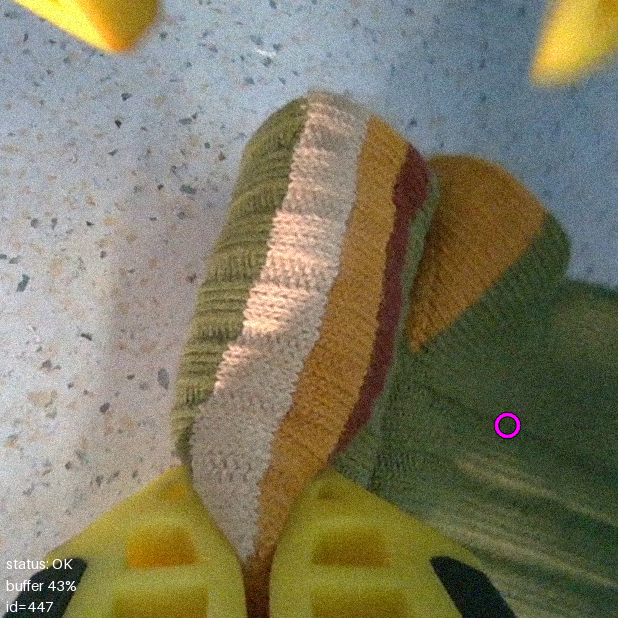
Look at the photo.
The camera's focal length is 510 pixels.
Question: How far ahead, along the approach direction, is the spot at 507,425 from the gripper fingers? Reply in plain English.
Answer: Approx. 25 mm.

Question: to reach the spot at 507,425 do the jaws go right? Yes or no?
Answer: yes

